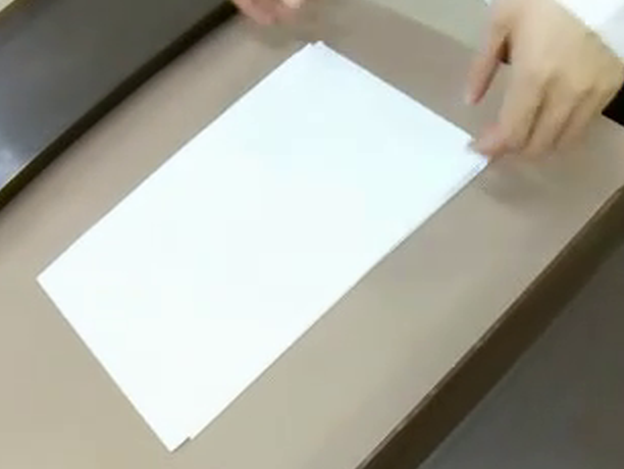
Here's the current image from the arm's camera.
* **longest extent of the paper near (x=260, y=225):** 12 in
